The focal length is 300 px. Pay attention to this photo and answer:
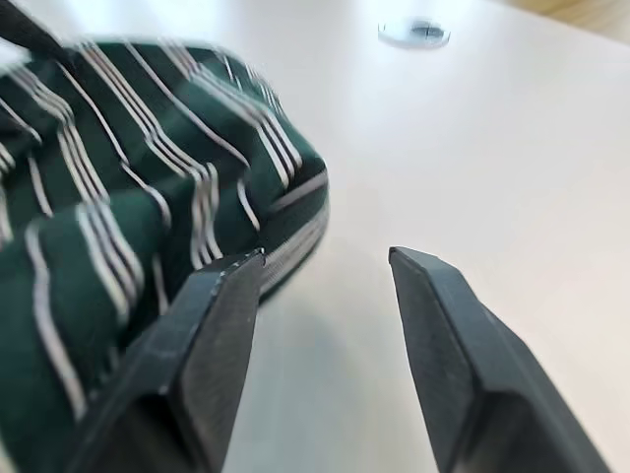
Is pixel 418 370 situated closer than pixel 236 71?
Yes

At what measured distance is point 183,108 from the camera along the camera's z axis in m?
0.149

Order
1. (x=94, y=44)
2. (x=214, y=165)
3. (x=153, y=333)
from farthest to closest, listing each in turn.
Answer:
1. (x=94, y=44)
2. (x=214, y=165)
3. (x=153, y=333)

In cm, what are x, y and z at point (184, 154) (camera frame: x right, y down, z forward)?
(-6.1, -4.4, 13.5)

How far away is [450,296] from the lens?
6.6cm

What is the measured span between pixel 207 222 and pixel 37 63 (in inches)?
5.73

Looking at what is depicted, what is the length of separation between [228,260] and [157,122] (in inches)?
4.39

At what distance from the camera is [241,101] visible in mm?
138

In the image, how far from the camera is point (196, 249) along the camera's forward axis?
10.5 centimetres

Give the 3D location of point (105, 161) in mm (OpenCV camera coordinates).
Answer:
(-103, -43, 144)

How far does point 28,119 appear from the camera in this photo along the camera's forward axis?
5.75 inches

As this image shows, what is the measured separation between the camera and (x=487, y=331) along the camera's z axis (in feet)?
0.192

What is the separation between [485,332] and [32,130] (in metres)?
0.210

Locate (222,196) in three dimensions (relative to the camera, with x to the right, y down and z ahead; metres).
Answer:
(-0.038, -0.021, 0.116)

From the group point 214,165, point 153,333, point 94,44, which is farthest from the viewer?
point 94,44

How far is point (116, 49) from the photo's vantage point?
16.7 centimetres

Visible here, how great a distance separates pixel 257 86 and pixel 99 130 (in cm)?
8.5

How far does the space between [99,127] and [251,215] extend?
0.110 meters

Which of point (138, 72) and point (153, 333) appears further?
point (138, 72)

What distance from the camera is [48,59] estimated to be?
156 millimetres

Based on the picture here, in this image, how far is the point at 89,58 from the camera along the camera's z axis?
0.165m

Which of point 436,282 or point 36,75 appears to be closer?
point 436,282

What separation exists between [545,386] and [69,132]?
0.214m
